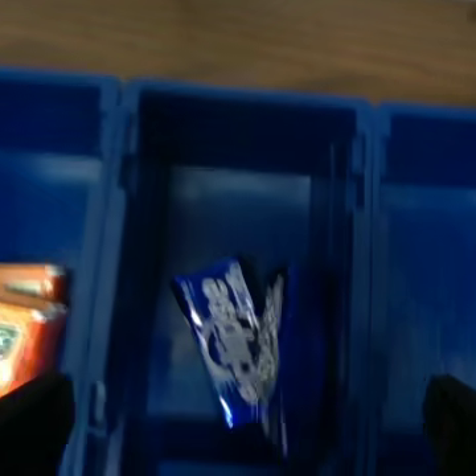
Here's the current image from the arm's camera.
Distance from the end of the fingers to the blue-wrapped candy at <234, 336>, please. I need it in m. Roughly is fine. 0.11 metres
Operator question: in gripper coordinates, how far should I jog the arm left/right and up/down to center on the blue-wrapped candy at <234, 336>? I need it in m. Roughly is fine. left: 0.01 metres, then down: 0.06 metres
